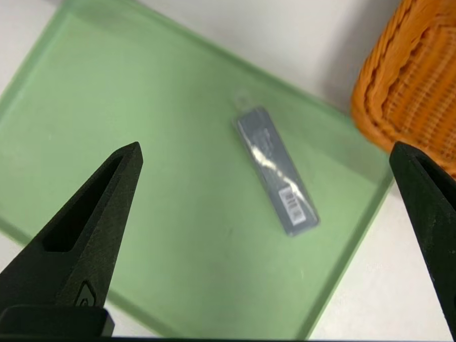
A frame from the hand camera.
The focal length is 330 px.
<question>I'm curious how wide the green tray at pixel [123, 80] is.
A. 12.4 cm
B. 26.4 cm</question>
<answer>B</answer>
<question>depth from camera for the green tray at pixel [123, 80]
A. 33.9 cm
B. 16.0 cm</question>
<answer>A</answer>
